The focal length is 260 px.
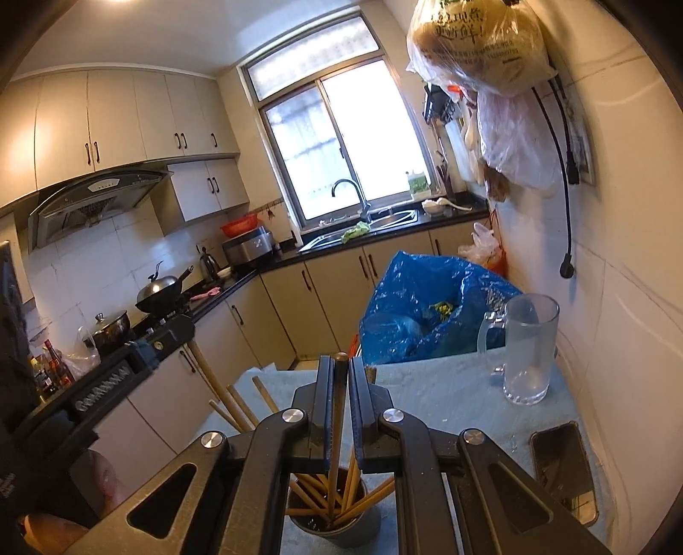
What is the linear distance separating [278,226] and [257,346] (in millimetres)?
1036

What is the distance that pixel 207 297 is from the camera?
1373 millimetres

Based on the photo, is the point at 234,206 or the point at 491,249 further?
the point at 234,206

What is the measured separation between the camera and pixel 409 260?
0.699 metres

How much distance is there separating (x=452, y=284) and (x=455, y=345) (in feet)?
0.784

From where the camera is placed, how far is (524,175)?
0.379m

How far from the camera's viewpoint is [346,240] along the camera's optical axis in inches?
55.28

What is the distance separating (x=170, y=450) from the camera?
32.92 inches

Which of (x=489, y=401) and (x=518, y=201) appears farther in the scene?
(x=518, y=201)

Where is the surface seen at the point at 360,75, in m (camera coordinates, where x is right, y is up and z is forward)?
(0.179, 1.648, 1.456)

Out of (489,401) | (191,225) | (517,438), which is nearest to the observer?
(517,438)

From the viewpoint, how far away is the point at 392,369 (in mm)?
487

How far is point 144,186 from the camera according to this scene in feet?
3.486

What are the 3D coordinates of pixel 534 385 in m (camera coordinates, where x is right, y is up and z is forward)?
(0.286, -0.133, 0.283)

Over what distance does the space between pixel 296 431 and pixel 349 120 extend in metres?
2.076

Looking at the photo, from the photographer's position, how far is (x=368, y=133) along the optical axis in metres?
1.661

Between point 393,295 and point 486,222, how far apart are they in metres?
0.793

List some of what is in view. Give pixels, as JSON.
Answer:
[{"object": "holder", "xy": [335, 527]}]
